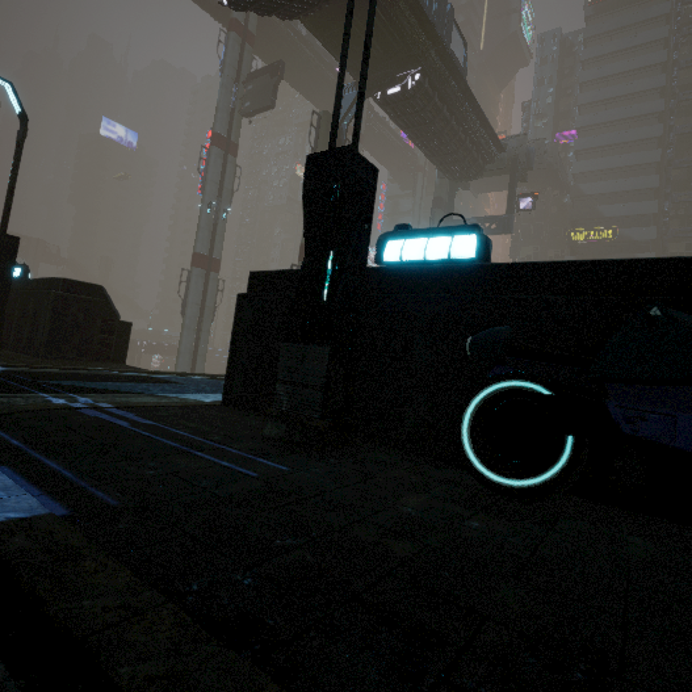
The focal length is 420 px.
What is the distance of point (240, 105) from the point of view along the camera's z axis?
103ft

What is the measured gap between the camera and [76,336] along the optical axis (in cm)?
1056

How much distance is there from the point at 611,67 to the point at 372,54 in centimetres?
4534

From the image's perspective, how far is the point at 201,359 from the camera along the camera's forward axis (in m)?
30.9

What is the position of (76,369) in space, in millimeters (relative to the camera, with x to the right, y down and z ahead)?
(-5599, 464, 8925)

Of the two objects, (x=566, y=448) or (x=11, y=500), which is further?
(x=566, y=448)

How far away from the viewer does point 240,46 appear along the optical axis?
31.0 m

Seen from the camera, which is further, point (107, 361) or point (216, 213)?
point (216, 213)

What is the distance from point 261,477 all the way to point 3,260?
11.7 m

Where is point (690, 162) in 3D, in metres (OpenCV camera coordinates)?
(39.35, -21.10, 46.06)

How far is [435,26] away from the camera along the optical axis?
20287mm

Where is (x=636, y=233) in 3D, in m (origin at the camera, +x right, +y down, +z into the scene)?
(32.81, -12.85, 46.10)

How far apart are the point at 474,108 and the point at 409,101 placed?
5.76 m

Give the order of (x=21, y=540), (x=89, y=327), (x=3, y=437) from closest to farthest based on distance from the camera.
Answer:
(x=21, y=540) → (x=3, y=437) → (x=89, y=327)

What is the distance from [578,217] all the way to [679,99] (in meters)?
16.3

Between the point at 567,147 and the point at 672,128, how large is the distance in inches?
445

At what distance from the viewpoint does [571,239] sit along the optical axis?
49.8m

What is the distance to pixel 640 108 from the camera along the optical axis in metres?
46.8

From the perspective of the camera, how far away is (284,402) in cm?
431

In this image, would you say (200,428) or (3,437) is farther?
(200,428)

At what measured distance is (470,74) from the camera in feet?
211

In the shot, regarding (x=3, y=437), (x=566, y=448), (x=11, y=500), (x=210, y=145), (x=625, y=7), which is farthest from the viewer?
(x=625, y=7)

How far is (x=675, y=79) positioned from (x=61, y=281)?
6389 cm
